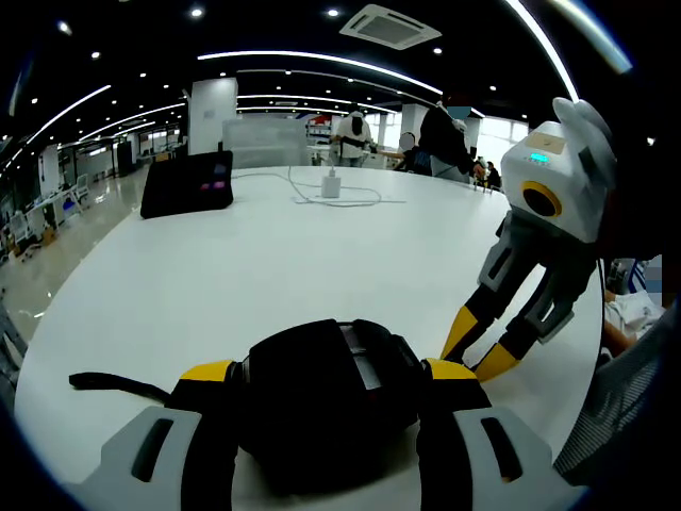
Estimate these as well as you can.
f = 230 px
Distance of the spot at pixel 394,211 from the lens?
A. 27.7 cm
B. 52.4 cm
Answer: B
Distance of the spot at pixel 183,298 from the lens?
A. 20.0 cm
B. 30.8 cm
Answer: A
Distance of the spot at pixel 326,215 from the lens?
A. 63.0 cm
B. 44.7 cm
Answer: B
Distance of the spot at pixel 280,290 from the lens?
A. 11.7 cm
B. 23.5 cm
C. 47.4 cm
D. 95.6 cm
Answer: B
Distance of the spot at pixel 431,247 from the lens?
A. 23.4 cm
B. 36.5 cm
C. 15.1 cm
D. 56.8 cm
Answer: B
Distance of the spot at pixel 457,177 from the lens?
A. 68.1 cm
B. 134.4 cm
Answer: B
